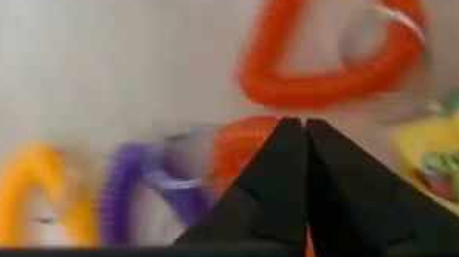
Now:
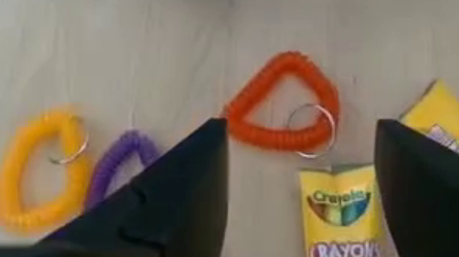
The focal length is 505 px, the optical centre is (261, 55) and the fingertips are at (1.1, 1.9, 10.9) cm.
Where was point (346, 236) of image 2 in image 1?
out of view
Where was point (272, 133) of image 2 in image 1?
[324, 79]
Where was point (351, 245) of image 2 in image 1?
out of view
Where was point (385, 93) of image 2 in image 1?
out of view
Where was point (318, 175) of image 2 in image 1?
[422, 124]
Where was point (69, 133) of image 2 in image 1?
[50, 176]
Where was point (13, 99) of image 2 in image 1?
out of view
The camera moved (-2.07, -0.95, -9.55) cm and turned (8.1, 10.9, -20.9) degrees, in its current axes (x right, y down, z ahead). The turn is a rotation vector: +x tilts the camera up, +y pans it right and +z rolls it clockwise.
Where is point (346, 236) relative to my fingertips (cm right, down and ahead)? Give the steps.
In image 1: out of view, so can't triangulate
Depth ≈ 20.4 cm
Right of the camera = (x − centre x) × depth ÷ focal length = (346 − 261) × 20.4 ÷ 505 = 3.4 cm
Down from the camera = (y − centre y) × depth ÷ focal length = (236 − 55) × 20.4 ÷ 505 = 7.3 cm
Offset = (right, down, depth) − fingertips = (3.4, 7.3, 20.4) − (1.1, 1.9, 10.9) = (2.3, 5.4, 9.5) cm
Would closing now pinch that exact spot? no
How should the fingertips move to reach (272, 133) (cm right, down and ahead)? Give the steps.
In image 1: (324, 79)
Lens distortion: small
Without the rotation = (324, 79) rotated by (-8.1, -10.9, 20.9) degrees = (204, 154)
Shift in x = 204 − 272 = -68 px
Pixels from centre = 204 − 261 = -57 px
Depth = (focal length × move right − pixels from centre × move ahead) ÷ shift = (505 × (-2.07) − (-57) × (-9.55)) ÷ (-68) = (-1045.35 − 544.35) ÷ (-68) = -1589.7 ÷ (-68) = 23.4 cm
Right of the camera = (x − centre x) × depth ÷ focal length = (272 − 261) × 23.4 ÷ 505 = 0.5 cm
Down from the camera = (y − centre y) × depth ÷ focal length = (133 − 55) × 23.4 ÷ 505 = 3.6 cm
Offset = (right, down, depth) − fingertips = (0.5, 3.6, 23.4) − (1.1, 1.9, 10.9) = (-0.6, 1.7, 12.5) cm
Would closing now pinch that exact spot? no
